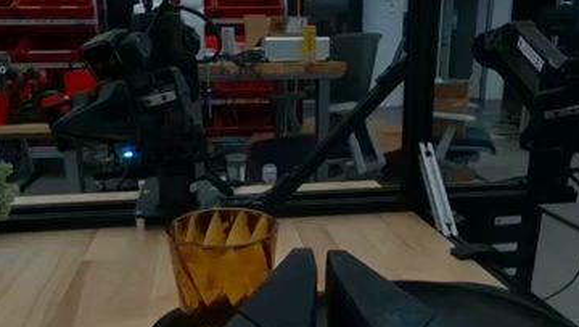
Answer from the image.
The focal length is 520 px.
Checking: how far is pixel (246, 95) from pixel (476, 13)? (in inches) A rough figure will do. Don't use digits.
One hundred twenty-one inches.
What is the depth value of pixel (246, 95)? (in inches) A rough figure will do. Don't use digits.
One hundred fourteen inches.
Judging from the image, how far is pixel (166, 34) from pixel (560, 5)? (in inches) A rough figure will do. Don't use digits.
Two hundred twelve inches.
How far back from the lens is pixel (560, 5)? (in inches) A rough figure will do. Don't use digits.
One hundred ninety-eight inches.
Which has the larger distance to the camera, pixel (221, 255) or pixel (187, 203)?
Pixel (187, 203).
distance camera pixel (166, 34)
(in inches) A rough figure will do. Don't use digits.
Twenty-three inches.
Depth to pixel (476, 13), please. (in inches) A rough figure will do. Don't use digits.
One hundred ninety-seven inches.
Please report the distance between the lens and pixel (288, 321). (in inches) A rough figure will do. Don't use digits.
Three inches.
